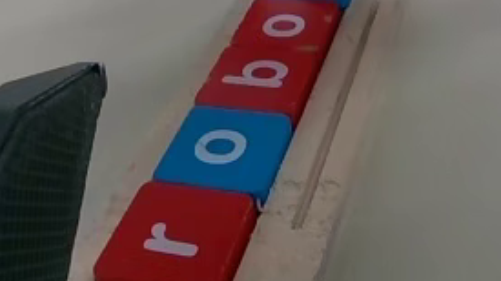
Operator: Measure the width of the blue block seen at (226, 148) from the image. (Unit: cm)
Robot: Around 3.3 centimetres across.
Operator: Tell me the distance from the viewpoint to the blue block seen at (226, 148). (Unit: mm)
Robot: 206 millimetres, roughly.
